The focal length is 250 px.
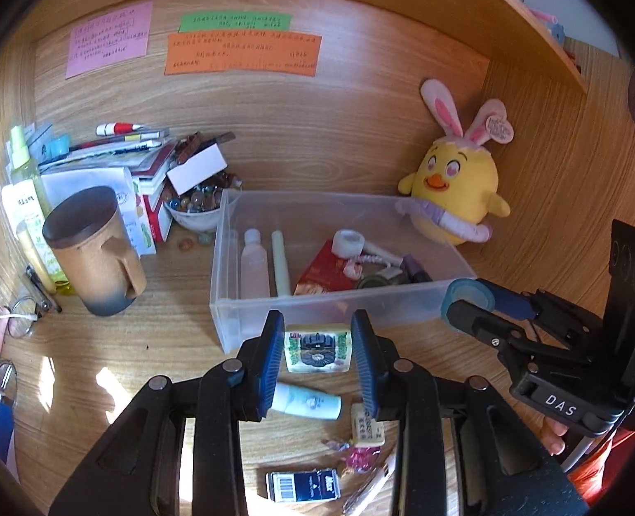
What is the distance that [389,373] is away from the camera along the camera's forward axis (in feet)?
0.26

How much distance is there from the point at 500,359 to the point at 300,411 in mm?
151

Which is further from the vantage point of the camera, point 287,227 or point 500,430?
point 287,227

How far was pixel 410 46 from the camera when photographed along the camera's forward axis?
0.27 meters

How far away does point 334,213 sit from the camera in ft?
1.08

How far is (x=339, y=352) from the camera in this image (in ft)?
0.41

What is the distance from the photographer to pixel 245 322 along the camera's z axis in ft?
0.61

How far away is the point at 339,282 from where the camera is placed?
27.1 centimetres

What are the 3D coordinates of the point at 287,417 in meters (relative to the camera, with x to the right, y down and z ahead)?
(-0.025, 0.133, 0.180)

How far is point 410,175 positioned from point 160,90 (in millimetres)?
444

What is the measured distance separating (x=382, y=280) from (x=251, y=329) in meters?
0.14

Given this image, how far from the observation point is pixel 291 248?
1.091 ft

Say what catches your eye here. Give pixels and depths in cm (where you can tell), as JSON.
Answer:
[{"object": "pale green mahjong tile", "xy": [317, 347], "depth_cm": 12.5}, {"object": "clear plastic bin", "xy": [232, 284]}, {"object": "yellow plush chick", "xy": [452, 189], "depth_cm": 32.5}, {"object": "eraser", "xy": [366, 424], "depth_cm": 17.0}, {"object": "tape roll", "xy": [467, 295]}, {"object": "blue box", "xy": [304, 484]}]

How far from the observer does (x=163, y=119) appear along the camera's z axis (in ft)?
0.89

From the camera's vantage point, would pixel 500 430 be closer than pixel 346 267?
Yes

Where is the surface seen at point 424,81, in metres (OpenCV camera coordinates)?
(0.177, -0.292, 0.317)

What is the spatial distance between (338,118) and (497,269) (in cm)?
37.6

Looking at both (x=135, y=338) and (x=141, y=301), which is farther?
(x=141, y=301)
